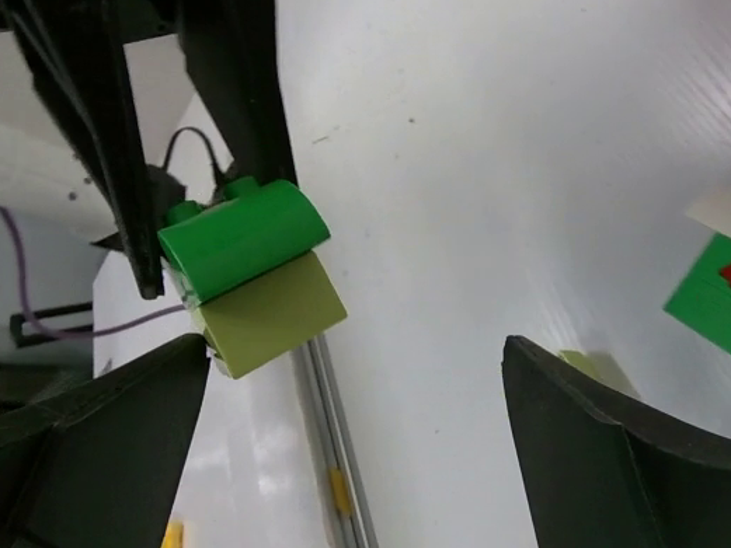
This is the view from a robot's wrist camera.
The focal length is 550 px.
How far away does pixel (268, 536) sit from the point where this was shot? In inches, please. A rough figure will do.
About 19 in
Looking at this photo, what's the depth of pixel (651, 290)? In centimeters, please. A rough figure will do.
About 26 cm
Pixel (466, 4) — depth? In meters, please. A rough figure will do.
About 0.39 m
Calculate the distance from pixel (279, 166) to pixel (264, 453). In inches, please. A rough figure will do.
About 17 in
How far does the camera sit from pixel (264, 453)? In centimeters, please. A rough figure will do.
About 51 cm
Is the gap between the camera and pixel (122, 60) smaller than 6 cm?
No
